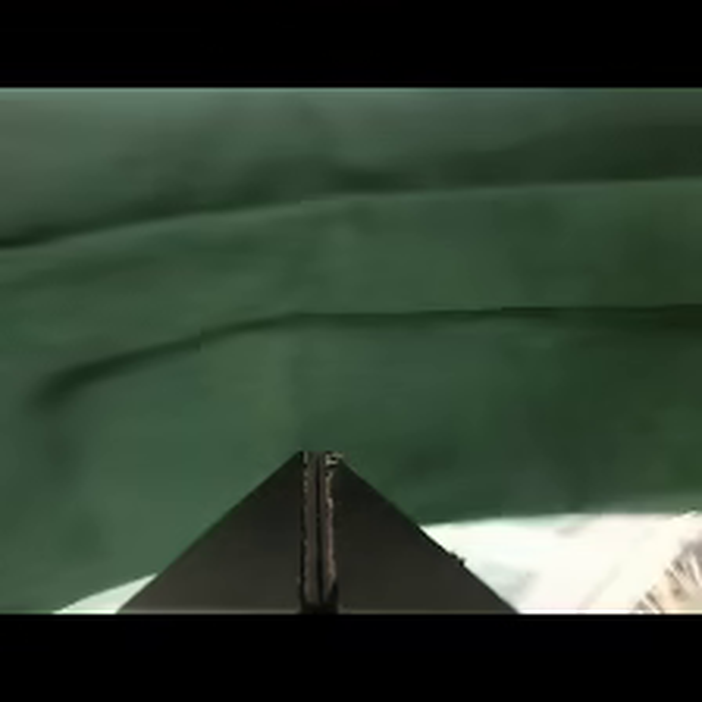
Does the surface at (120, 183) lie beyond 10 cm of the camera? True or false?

True.

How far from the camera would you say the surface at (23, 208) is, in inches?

Approx. 9.4 in.

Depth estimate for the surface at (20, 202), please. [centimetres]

Approx. 23.8 cm.

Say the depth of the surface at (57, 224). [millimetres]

Approx. 245 mm.

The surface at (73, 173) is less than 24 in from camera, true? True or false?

True.

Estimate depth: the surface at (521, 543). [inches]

Approx. 15.7 in.

